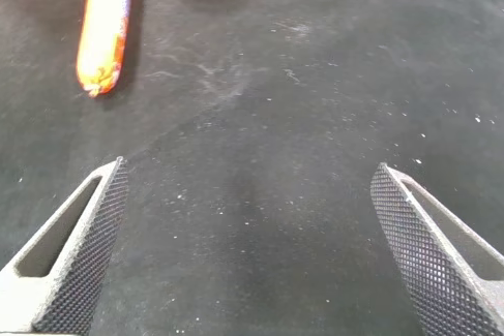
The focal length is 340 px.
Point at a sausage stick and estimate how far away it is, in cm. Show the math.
Pixel: (102, 46)
Edge pixels: (78, 44), (124, 50)
Span in the image = √((124 - 78)² + (50 - 44)²) = 46 px
True span ≈ 3.1 cm
Distance = focal length × true span / span in the image = 340 × 3.1 / 46 = 22.9 cm
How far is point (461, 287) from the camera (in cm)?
8.0
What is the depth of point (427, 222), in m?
0.096
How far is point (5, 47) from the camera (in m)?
0.260
